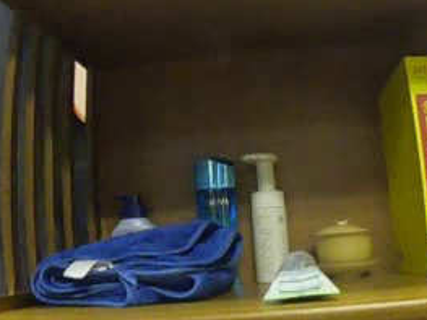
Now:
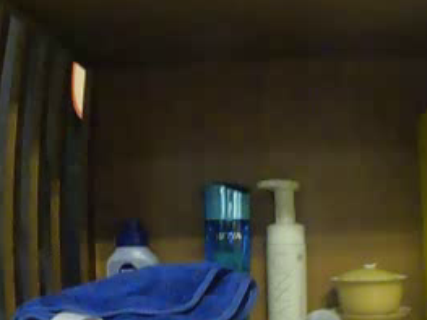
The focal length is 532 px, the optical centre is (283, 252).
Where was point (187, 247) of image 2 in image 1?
[182, 216]
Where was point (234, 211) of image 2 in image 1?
[222, 181]
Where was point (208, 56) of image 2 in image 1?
[193, 51]
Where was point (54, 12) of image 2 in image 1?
[60, 20]
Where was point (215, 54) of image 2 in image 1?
[199, 50]
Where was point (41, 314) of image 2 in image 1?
[60, 263]
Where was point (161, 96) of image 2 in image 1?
[154, 89]
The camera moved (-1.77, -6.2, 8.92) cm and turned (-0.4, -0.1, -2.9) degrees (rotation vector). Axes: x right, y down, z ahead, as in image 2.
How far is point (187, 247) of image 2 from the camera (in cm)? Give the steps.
Match in image 1: (182, 216)
Lens distortion: too large to triangulate
Depth ≈ 66.4 cm
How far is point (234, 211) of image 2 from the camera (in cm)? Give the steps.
Match in image 1: (222, 181)
Lens distortion: too large to triangulate
Depth ≈ 60.0 cm
